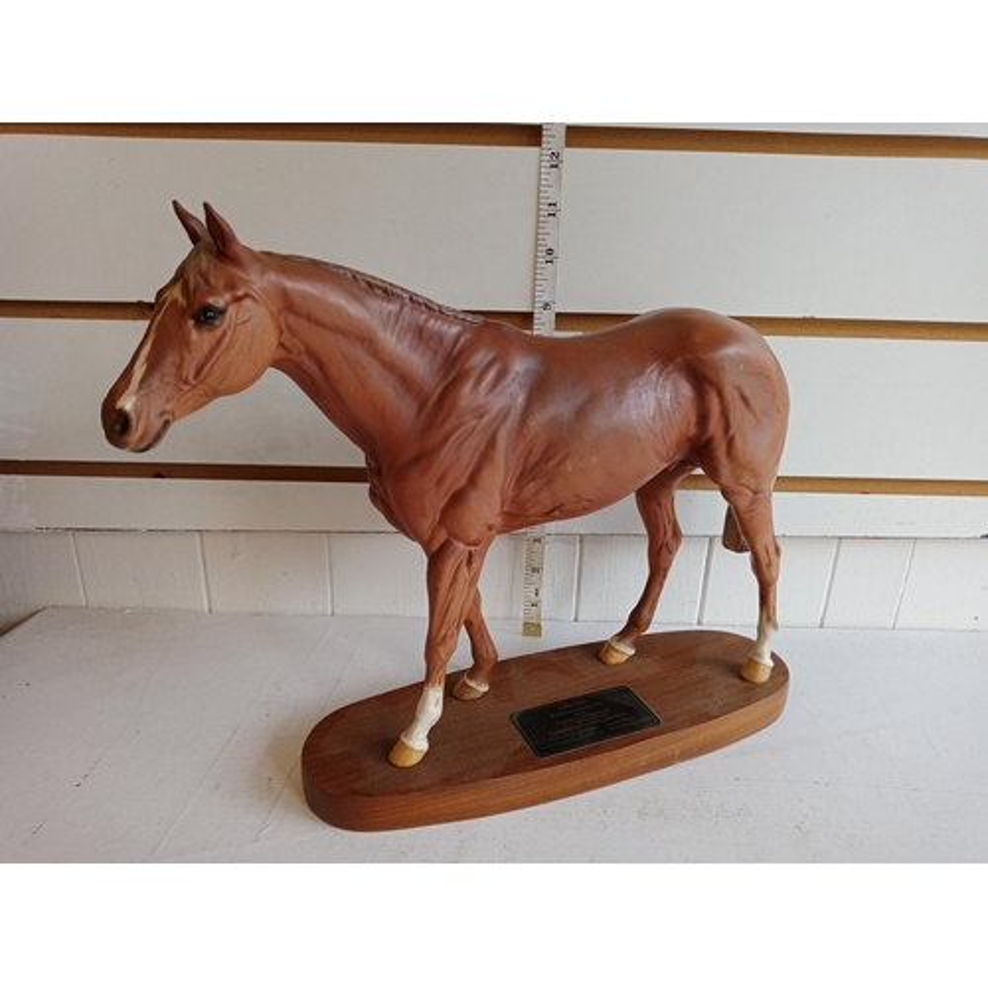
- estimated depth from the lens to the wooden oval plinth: 51.1 cm.
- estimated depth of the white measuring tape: 60.4 cm.
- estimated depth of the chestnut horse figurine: 47.1 cm.
